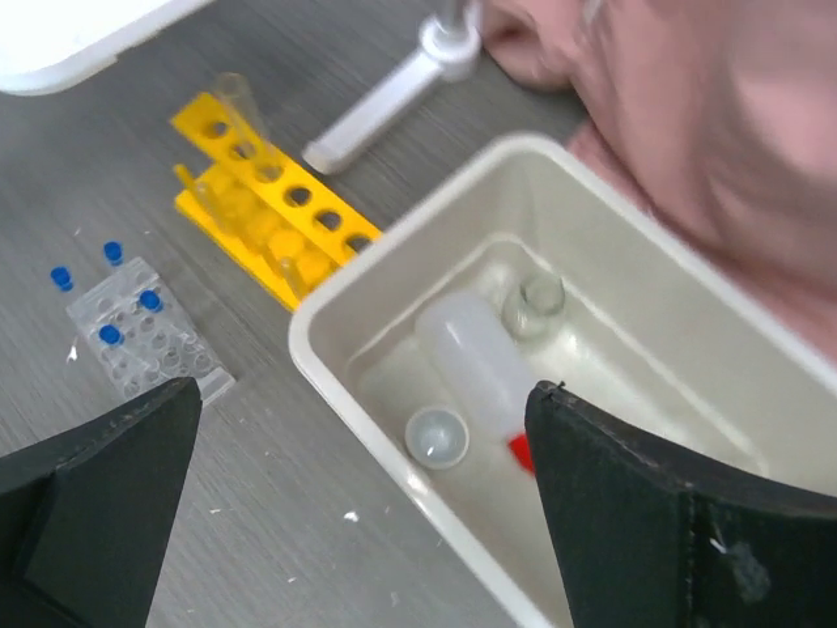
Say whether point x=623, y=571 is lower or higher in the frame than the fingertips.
lower

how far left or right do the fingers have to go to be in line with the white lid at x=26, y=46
left: 5.5 in

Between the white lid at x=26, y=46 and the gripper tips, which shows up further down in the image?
the gripper tips

